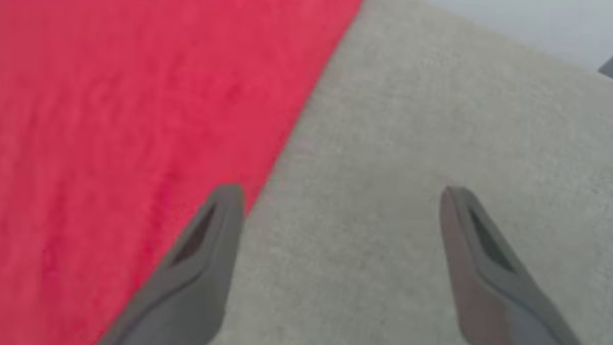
depth at the surface at <396, 261>: 25.5cm
deeper of the surface at <105, 55> and the surface at <571, 17>: the surface at <571, 17>
the surface at <347, 219> camera depth: 25.9cm
further back: the surface at <153, 92> or the surface at <83, 339>: the surface at <153, 92>
the surface at <576, 240> depth from viewpoint: 27.1cm
